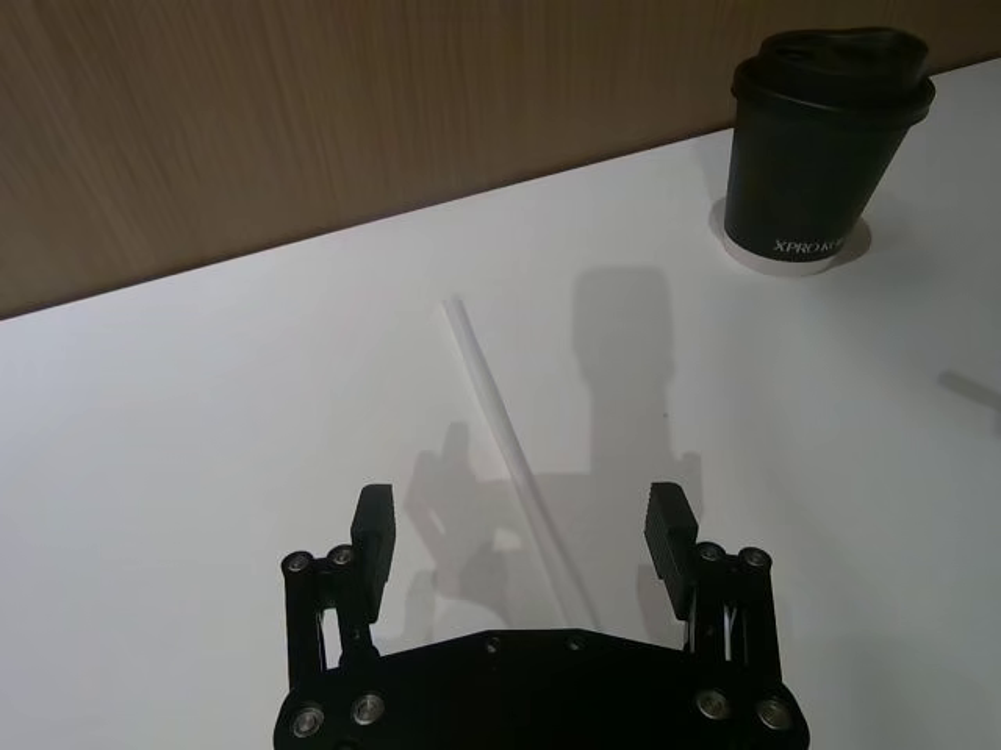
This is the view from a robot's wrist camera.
How long does the cup measure from end to end, in inches?
4.3 inches
If I'm looking through this camera, how far away is the straw, in inches?
11.2 inches
what depth is the cup at
Use inches.
11.0 inches
